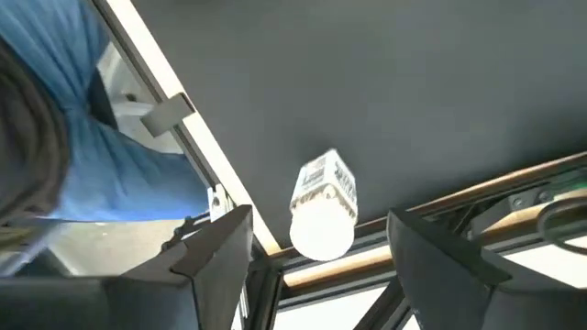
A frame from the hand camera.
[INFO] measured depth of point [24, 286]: 36 millimeters
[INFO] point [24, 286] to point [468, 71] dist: 290 millimeters
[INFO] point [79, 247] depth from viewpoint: 1451 millimeters
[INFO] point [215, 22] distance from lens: 262 millimeters
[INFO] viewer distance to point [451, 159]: 277 millimeters
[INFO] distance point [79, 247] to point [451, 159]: 1729 millimeters
